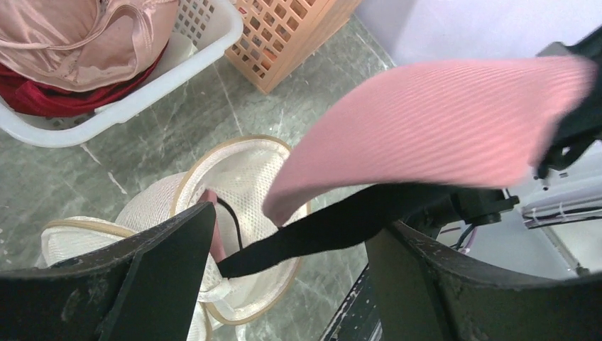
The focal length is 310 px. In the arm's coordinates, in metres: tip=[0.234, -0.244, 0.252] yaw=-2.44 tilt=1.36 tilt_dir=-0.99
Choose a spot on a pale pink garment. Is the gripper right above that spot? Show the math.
Pale pink garment: pixel (79, 42)
Going straight down, the gripper lands at: (191, 268)
Error right in the image ≈ -0.152 m
Error up in the image ≈ 0.193 m
Image right, in the arm's axes = (cos(yaw), sin(yaw)) = (cos(-2.44), sin(-2.44)) = (-0.764, -0.645)
Image up, in the arm's axes = (-sin(yaw), cos(yaw)) = (0.645, -0.764)
Move = error right · image right + error up · image up = -0.152 · (-0.764, -0.645) + 0.193 · (0.645, -0.764) = (0.241, -0.049) m
Target = tip + move = (0.234, -0.244) + (0.241, -0.049) = (0.475, -0.293) m
Distance to move = √(0.241² + (-0.049)²) = 0.246 m
Lined up (within 0.02 m)? 0.246 ≥ 0.02, so no
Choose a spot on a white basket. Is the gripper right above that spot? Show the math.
White basket: pixel (153, 88)
Going straight down, the gripper lands at: (191, 268)
Error right in the image ≈ -0.077 m
Error up in the image ≈ 0.143 m
Image right, in the arm's axes = (cos(yaw), sin(yaw)) = (cos(-2.44), sin(-2.44)) = (-0.764, -0.645)
Image up, in the arm's axes = (-sin(yaw), cos(yaw)) = (0.645, -0.764)
Move = error right · image right + error up · image up = -0.077 · (-0.764, -0.645) + 0.143 · (0.645, -0.764) = (0.151, -0.060) m
Target = tip + move = (0.234, -0.244) + (0.151, -0.060) = (0.385, -0.304) m
Distance to move = √(0.151² + (-0.060)²) = 0.162 m
Lined up (within 0.02 m)? 0.162 ≥ 0.02, so no
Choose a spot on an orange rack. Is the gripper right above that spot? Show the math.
Orange rack: pixel (284, 35)
Going straight down, the gripper lands at: (191, 268)
Error right in the image ≈ 0.052 m
Error up in the image ≈ 0.280 m
Image right, in the arm's axes = (cos(yaw), sin(yaw)) = (cos(-2.44), sin(-2.44)) = (-0.764, -0.645)
Image up, in the arm's axes = (-sin(yaw), cos(yaw)) = (0.645, -0.764)
Move = error right · image right + error up · image up = 0.052 · (-0.764, -0.645) + 0.280 · (0.645, -0.764) = (0.141, -0.247) m
Target = tip + move = (0.234, -0.244) + (0.141, -0.247) = (0.375, -0.491) m
Distance to move = √(0.141² + (-0.247)²) = 0.284 m
Lined up (within 0.02 m)? 0.284 ≥ 0.02, so no
